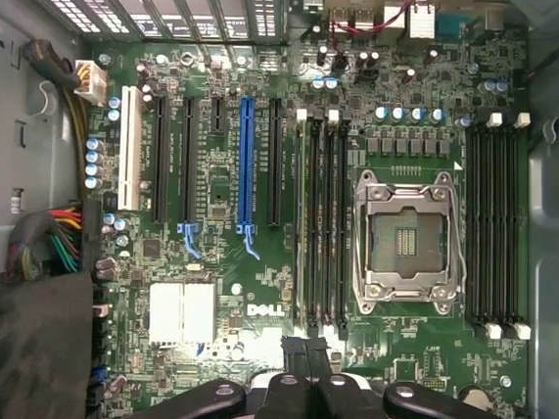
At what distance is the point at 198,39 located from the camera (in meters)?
0.281

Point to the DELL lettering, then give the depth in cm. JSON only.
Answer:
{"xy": [265, 310], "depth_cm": 27.8}

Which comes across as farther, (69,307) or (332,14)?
(332,14)

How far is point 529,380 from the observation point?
27.6 centimetres

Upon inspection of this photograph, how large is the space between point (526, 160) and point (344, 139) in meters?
0.137

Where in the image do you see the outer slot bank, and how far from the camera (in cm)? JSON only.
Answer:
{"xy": [496, 221], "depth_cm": 27.6}

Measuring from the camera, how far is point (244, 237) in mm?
278

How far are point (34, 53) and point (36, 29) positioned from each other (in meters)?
0.027

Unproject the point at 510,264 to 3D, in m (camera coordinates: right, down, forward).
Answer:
(0.167, 0.040, 0.274)

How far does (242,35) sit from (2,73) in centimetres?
14.8

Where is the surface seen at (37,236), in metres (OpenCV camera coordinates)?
(-0.135, 0.015, 0.215)

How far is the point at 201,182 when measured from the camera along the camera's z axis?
0.922 ft

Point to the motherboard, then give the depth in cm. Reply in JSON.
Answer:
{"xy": [424, 84], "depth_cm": 28.2}

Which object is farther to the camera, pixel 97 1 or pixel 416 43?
pixel 416 43

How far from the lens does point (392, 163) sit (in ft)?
0.920

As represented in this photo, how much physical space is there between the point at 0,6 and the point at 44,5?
1.40 inches

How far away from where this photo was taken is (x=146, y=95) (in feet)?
0.903

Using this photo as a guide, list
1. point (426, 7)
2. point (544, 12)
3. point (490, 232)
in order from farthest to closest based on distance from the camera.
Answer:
point (490, 232), point (426, 7), point (544, 12)

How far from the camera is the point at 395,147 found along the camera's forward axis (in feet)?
0.914

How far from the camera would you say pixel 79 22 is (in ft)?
0.840
